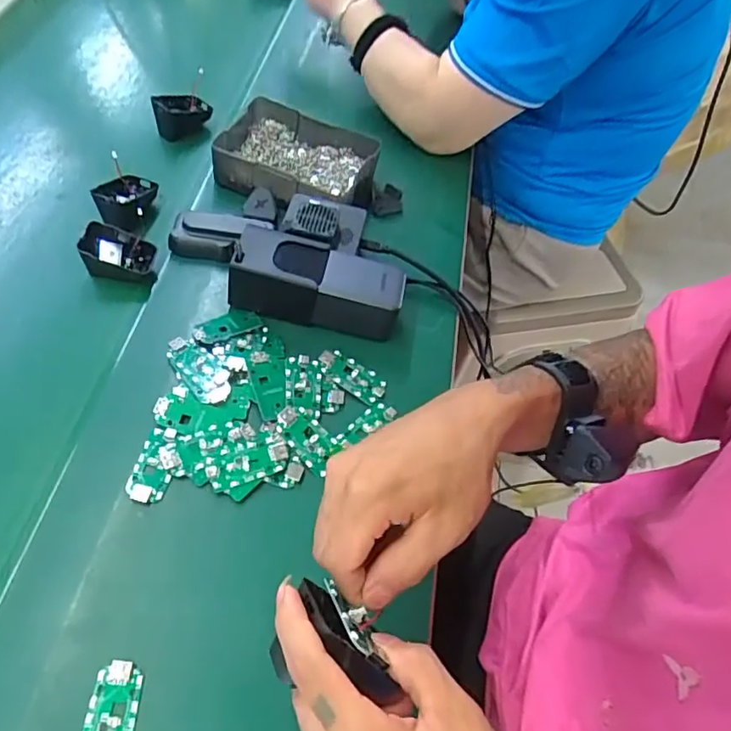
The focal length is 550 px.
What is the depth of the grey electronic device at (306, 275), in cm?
51.1
